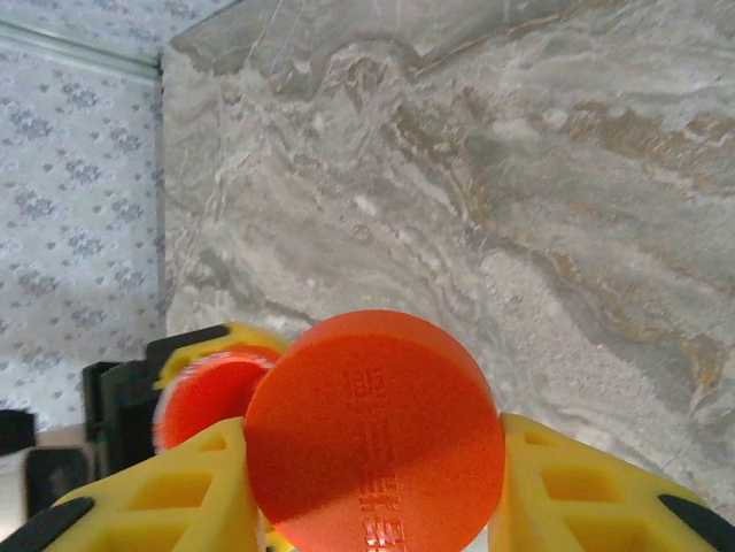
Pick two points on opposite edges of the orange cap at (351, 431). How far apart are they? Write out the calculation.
True size: about 4.6 cm
Edge pixels: (245, 431), (501, 431)
Size in the image = 501 - 245 = 256 px
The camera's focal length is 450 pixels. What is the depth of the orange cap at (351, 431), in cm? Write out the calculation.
Distance = focal length * true size / size in the image = 450 * 4.6 / 256 = 8.1 cm
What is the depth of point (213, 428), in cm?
8.7
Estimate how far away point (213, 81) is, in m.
0.61
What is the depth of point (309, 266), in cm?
49.7
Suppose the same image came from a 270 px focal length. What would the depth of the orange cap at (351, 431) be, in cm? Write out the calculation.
Distance = focal length * true size / size in the image = 270 * 4.6 / 256 = 4.9 cm
